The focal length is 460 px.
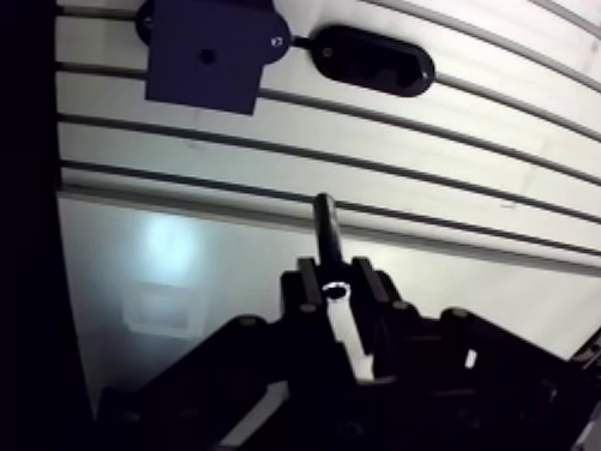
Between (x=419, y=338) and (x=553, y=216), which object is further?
(x=553, y=216)

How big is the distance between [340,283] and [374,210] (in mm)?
303

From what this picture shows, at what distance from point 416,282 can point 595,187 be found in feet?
0.817

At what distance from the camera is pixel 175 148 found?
0.394 metres

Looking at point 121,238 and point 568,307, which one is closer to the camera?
point 121,238

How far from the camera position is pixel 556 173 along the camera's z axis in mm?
445

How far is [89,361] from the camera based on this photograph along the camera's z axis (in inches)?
22.89

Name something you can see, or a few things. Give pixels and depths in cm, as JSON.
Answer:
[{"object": "tabletop", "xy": [490, 204], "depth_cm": 46.6}, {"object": "dark block", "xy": [180, 74], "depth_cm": 27.9}, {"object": "black holder", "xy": [368, 61], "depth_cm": 34.0}]

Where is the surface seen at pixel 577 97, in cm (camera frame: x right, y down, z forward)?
(27.8, -12.5, 38.5)

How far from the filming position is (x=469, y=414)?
0.273ft

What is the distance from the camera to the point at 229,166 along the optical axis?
1.352 feet

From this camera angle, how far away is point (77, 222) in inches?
16.53

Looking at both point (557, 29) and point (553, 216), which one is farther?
point (553, 216)

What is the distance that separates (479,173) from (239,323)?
375mm

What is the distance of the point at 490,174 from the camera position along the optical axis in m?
0.440

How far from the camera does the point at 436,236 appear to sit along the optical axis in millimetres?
490

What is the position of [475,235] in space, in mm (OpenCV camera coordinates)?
(199, 11, 496)

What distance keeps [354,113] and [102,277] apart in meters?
0.319
